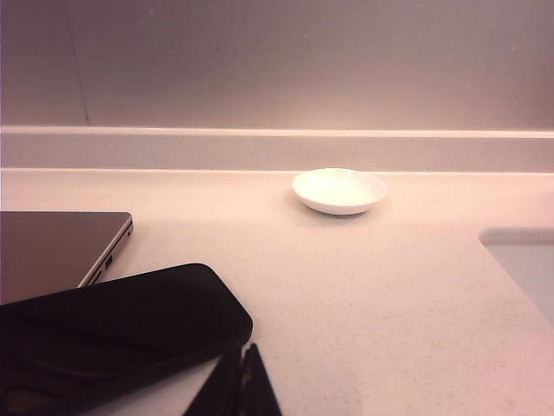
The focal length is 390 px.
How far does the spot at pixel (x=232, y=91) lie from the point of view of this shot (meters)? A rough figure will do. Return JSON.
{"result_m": 0.49}
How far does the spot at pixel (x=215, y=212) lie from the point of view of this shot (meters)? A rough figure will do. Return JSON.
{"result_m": 0.41}
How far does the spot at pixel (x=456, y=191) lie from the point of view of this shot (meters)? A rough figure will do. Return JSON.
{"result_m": 0.47}
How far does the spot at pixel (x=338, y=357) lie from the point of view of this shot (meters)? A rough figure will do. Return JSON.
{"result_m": 0.24}
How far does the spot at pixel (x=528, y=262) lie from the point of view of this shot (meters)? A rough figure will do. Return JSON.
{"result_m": 0.34}
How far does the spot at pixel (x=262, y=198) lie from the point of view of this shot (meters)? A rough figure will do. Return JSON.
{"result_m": 0.44}
